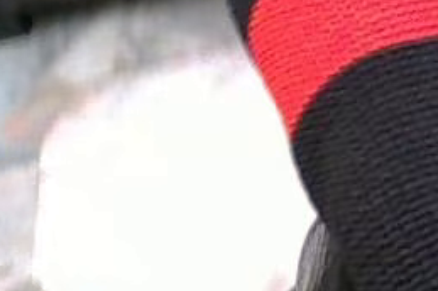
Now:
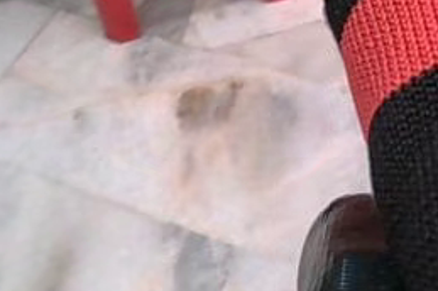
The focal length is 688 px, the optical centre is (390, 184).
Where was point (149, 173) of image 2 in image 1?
hidden
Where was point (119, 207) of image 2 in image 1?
hidden
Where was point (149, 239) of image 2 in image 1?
hidden
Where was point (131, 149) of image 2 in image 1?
hidden
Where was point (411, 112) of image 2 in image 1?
on the gripper
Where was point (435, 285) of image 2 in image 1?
on the gripper
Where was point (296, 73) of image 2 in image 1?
out of view
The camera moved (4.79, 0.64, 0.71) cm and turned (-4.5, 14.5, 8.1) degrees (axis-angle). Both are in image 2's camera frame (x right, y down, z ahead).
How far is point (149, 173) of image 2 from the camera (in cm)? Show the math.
In image 1: hidden, so can't triangulate
Depth ≈ 104.2 cm
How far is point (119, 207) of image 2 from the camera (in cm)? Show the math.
In image 1: hidden, so can't triangulate
Depth ≈ 101.4 cm
